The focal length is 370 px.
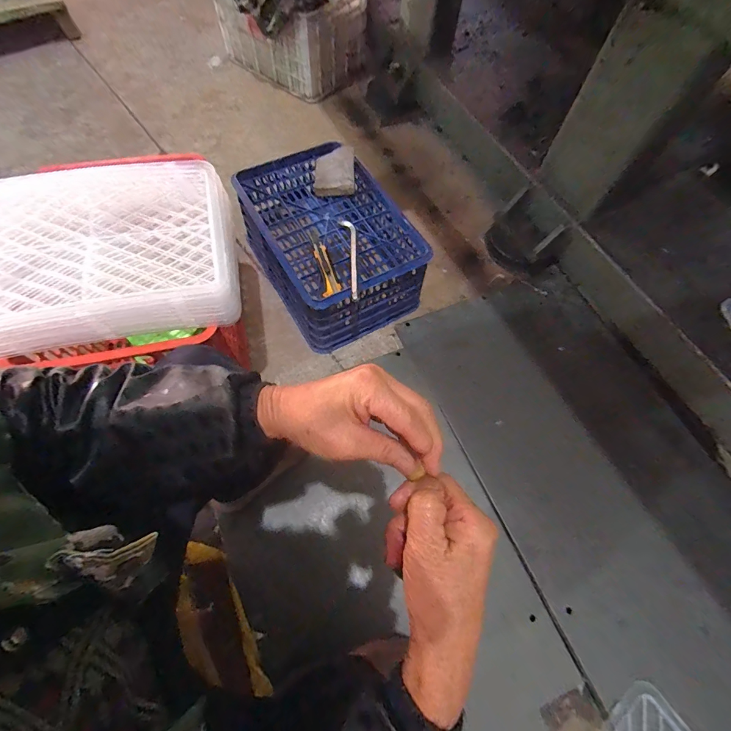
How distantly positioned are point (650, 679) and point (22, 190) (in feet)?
4.58

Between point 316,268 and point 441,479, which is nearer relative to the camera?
point 441,479

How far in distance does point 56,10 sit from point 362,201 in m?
1.50

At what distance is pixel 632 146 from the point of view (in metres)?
0.76

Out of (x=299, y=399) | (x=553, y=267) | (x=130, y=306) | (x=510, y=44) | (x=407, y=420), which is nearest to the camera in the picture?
(x=407, y=420)

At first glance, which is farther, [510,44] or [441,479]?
[510,44]

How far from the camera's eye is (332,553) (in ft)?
2.44

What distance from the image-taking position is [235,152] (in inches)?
49.73

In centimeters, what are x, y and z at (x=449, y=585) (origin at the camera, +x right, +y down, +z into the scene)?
(5.5, 14.4, 24.1)

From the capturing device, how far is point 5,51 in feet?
4.69

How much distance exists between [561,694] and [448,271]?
3.120 feet

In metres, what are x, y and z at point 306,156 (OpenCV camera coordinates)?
(-0.159, -0.560, 0.989)

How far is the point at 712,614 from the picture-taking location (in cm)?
69.2

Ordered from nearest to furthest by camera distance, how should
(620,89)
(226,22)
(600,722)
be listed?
(600,722) → (620,89) → (226,22)

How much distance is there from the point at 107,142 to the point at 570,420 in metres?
1.68

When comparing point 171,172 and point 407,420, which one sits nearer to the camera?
point 407,420

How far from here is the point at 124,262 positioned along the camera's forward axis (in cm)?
58.8

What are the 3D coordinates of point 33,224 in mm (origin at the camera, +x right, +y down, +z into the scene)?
(-548, -233, 610)

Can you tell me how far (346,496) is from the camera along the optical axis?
780mm

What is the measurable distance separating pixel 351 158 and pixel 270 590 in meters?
0.98

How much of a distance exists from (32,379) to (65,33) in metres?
1.97

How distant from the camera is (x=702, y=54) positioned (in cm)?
60.9

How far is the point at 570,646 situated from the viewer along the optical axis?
0.67 meters
